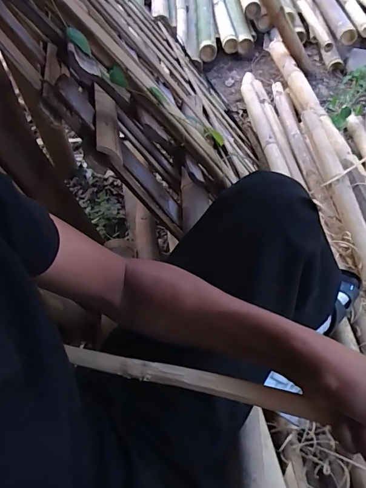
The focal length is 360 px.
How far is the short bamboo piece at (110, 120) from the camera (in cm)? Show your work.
Endpoints: (101, 88), (110, 160)
Physical size ≈ 11.3 cm
Size in pixels = √((110 - 101)² + (160 - 88)²) = 73 px
Depth = focal length · physical size / size in pixels = 360 · 11.3 / 73 = 55.7 cm
